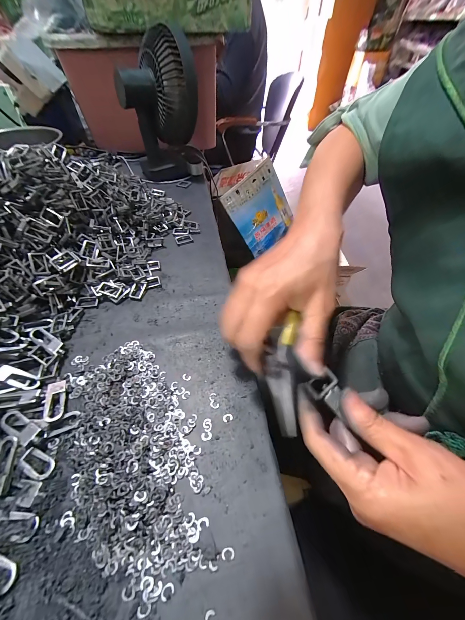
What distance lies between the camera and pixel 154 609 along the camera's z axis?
0.143 metres

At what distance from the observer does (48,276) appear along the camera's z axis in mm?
274

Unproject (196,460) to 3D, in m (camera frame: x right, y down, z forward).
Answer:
(-0.028, 0.117, 0.191)

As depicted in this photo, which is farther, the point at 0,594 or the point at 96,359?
the point at 96,359

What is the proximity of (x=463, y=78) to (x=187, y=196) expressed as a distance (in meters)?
0.393

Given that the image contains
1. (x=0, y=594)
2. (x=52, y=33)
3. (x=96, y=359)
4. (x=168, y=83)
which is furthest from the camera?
(x=52, y=33)

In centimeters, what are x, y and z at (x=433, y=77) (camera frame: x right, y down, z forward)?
(16.2, -18.7, 19.8)

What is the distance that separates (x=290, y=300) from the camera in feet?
0.611

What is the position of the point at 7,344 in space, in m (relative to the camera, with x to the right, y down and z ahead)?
(-0.212, 0.032, 0.231)

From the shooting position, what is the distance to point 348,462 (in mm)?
158

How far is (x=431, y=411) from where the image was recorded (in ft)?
0.660

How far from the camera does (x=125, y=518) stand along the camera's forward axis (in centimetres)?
16.0

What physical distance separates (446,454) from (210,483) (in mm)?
155

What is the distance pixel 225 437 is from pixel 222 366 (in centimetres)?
6.5

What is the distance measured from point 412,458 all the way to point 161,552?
16.7 centimetres

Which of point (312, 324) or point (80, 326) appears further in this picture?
point (80, 326)

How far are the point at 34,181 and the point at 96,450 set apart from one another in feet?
1.015

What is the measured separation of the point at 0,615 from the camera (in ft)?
0.464

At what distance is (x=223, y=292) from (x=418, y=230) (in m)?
0.207

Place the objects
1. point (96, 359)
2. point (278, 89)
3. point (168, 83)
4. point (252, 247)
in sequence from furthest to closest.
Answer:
1. point (278, 89)
2. point (252, 247)
3. point (168, 83)
4. point (96, 359)

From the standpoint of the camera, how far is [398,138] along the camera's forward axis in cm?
20.9

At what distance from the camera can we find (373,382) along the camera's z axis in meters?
0.283

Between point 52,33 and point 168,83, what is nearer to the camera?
point 168,83
